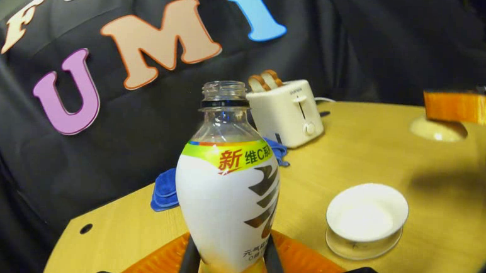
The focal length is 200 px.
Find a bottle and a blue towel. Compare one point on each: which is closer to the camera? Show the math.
Bottle: pixel (227, 169), depth ~ 8.7 cm
Blue towel: pixel (165, 199), depth ~ 43.7 cm
Compare the depths: 8.7 < 43.7
Answer: bottle
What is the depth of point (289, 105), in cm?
41.9
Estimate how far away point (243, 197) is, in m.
0.087
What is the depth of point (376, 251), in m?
0.134
